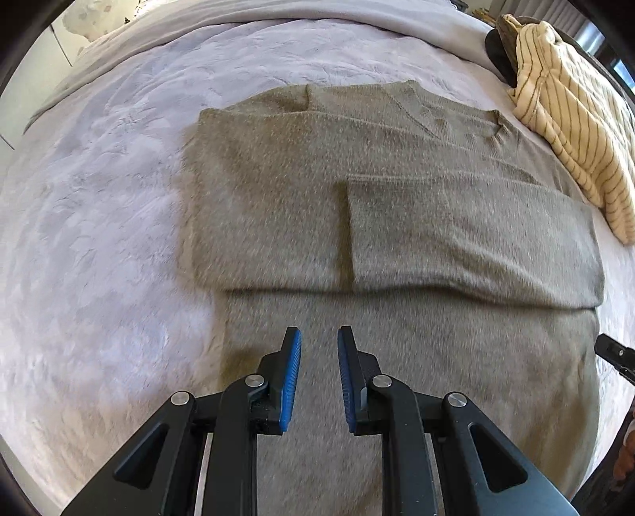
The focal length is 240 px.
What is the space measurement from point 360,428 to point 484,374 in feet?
0.433

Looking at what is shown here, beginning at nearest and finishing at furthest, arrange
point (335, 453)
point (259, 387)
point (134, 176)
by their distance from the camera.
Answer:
point (259, 387)
point (335, 453)
point (134, 176)

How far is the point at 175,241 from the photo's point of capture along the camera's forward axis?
14.5 centimetres

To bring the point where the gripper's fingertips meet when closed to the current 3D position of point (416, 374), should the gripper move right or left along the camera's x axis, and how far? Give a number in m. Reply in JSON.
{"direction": "right", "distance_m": 0.061}

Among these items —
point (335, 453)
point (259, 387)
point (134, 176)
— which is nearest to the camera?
point (259, 387)

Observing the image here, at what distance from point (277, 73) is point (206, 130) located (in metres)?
0.111

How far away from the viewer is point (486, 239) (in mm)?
159

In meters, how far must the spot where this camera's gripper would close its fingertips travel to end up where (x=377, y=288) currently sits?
0.045

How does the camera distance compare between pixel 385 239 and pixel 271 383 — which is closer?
pixel 271 383

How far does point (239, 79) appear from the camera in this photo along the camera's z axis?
190 mm

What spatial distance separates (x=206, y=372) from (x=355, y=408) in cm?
9.8

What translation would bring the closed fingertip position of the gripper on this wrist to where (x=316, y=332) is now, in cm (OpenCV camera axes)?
(0.0, 0.2, 0.9)

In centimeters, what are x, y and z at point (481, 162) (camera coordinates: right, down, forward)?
(15.5, -10.1, 17.7)

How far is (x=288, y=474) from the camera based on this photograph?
0.110 m

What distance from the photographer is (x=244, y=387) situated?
69mm

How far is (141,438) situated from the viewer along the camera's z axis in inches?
1.60

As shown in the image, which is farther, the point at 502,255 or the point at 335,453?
the point at 502,255

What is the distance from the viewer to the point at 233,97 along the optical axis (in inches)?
7.17

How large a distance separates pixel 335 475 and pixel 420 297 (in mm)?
128

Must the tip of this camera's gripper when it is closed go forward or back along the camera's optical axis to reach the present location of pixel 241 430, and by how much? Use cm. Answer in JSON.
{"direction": "back", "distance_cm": 8.0}

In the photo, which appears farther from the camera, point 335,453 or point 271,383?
point 335,453

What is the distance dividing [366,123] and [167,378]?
237 mm

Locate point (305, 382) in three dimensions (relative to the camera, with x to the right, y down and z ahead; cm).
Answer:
(-0.7, 6.5, 13.1)

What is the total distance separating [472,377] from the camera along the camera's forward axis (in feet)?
0.439

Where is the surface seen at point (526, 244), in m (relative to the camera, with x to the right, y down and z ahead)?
(0.190, -0.023, 0.162)

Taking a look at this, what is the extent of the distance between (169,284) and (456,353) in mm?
195

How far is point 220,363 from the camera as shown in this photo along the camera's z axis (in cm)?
12.8
